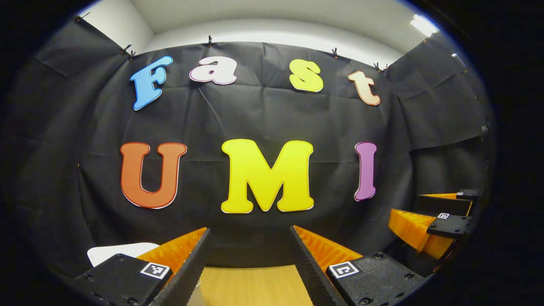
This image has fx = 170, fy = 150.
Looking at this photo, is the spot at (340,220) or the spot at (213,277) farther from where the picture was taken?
The spot at (340,220) is the farther one.
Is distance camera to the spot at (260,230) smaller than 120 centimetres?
yes
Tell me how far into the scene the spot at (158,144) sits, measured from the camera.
Its depth is about 53.3 centimetres.
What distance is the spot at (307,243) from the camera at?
It's 10.9 centimetres away.
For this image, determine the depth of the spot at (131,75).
55.6 centimetres, roughly.
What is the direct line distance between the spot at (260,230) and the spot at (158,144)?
About 54.6 centimetres.
